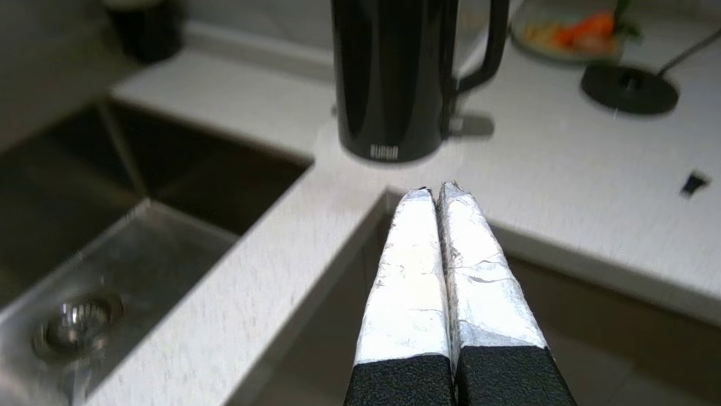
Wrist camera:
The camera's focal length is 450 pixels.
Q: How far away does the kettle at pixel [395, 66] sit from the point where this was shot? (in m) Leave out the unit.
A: 0.480
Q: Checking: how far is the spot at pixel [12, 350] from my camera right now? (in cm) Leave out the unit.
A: 65.7
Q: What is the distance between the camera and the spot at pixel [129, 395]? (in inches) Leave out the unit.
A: 14.4
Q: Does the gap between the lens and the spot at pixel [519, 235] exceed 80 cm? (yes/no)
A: no
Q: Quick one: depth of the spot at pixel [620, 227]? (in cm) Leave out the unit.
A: 46.5
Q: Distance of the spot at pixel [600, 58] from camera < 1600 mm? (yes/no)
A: yes
